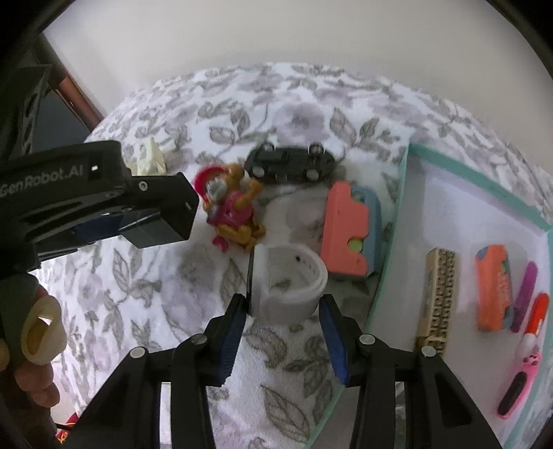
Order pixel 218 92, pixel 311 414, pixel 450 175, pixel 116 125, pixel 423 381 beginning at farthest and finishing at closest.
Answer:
pixel 116 125
pixel 218 92
pixel 450 175
pixel 311 414
pixel 423 381

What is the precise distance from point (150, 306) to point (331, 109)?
0.890 ft

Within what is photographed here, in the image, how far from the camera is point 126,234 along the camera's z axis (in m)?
0.139

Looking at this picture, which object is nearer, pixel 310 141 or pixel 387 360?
pixel 387 360

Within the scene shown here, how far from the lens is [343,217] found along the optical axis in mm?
141

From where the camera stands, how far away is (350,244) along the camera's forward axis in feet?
0.446

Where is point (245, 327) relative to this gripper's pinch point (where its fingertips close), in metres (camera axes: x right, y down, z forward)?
(-0.026, 0.024, 0.015)

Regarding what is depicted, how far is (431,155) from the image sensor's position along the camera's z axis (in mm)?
141

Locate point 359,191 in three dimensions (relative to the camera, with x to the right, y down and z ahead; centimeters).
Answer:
(5.9, -3.9, 14.8)

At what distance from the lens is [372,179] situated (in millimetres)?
169

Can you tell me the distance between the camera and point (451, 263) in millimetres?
116

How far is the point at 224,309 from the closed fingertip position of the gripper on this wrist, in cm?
5.0

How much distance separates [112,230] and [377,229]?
0.201 metres

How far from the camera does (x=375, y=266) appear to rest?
0.128m

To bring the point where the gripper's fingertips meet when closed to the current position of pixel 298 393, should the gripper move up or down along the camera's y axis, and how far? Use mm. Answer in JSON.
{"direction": "down", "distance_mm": 67}

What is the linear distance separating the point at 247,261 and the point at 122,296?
0.144m

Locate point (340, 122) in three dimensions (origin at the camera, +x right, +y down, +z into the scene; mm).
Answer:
(65, -131, 197)

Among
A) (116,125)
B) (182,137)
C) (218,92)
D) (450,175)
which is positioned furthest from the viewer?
(116,125)

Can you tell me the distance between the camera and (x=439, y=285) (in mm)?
113

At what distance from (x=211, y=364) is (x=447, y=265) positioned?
0.155 m

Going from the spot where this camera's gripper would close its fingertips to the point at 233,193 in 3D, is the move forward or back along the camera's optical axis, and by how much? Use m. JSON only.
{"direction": "forward", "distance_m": 0.031}

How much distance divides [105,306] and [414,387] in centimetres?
27.1

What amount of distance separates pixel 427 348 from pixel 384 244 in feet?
0.318

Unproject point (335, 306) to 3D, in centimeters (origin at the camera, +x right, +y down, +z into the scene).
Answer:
(2.8, 3.2, 10.2)

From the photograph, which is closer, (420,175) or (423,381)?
(423,381)

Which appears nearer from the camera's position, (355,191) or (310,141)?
(355,191)

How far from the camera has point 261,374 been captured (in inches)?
5.10
